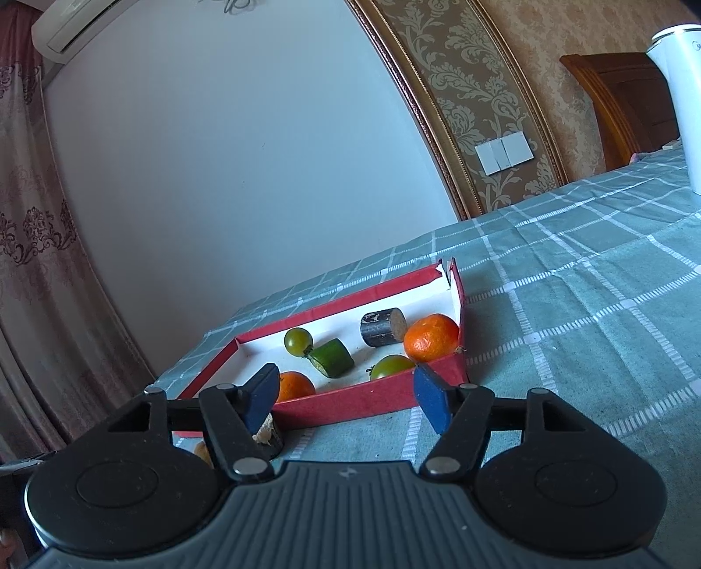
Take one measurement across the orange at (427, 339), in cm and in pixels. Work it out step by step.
Real span ≈ 4.5 cm
Opposite edges: (404, 348), (459, 328)
Apparent span = √((459 − 404)² + (348 − 328)²) = 59 px
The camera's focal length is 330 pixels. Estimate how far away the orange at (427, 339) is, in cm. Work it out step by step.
Distance = focal length × real span ÷ apparent span = 330 × 4.5 ÷ 59 = 25.2 cm
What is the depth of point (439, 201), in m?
0.910
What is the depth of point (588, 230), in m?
0.327
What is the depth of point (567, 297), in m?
0.238
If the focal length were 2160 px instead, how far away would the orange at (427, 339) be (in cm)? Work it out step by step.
Distance = focal length × real span ÷ apparent span = 2160 × 4.5 ÷ 59 = 164.7 cm
